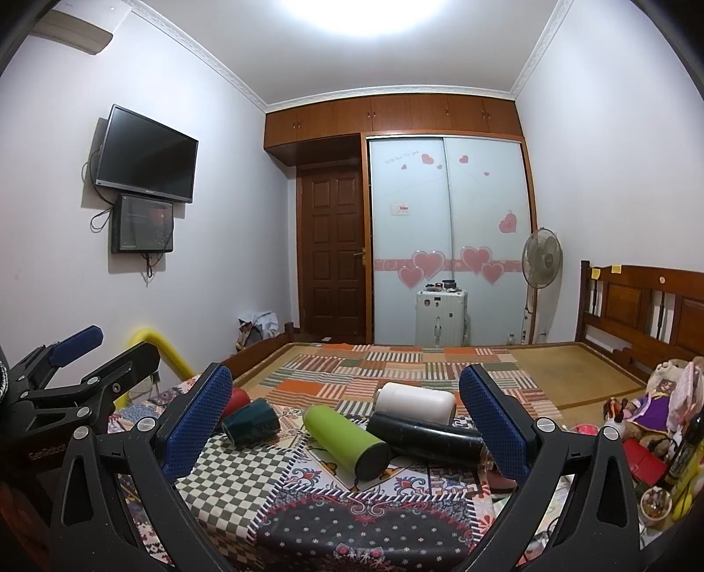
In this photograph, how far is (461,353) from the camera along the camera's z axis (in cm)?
134.3

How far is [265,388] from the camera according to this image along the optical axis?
1.03 metres

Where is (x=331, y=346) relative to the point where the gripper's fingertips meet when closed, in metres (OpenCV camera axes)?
(-0.074, 0.285, 1.443)

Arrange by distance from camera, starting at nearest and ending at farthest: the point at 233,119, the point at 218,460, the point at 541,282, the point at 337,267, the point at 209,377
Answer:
the point at 209,377 < the point at 218,460 < the point at 541,282 < the point at 233,119 < the point at 337,267

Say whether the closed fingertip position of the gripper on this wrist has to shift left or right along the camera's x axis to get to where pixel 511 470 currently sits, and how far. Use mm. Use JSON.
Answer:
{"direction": "right", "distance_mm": 53}

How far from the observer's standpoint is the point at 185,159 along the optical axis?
1.33 metres

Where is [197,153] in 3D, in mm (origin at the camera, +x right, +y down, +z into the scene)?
(-954, -902, 1418)

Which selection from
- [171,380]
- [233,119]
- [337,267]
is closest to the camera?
[171,380]

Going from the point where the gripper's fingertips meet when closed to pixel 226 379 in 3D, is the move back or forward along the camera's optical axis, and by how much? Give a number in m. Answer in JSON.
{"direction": "back", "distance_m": 0.025}

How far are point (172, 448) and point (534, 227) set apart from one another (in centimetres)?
264.4

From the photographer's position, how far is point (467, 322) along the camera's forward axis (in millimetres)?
2182

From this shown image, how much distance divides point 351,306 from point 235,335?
1.37 metres

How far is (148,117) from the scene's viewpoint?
3.115 feet

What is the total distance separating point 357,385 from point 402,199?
5.677ft

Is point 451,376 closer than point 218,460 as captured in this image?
No

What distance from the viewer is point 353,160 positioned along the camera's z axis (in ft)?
9.43

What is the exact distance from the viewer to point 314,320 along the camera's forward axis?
3179 millimetres

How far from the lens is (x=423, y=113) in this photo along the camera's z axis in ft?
6.70

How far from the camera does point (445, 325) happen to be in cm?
187.3

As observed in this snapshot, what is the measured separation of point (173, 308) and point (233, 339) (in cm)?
70.4

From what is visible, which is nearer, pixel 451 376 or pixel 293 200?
pixel 451 376

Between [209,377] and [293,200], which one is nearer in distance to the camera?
[209,377]

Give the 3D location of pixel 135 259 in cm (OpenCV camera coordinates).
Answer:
(-110.9, -17.0, 112.8)

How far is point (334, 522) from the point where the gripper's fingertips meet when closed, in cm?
26.1

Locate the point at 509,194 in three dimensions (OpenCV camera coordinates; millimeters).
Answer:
(1469, -865, 1978)

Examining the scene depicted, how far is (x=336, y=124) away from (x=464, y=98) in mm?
1285

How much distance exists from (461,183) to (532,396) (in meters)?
1.89
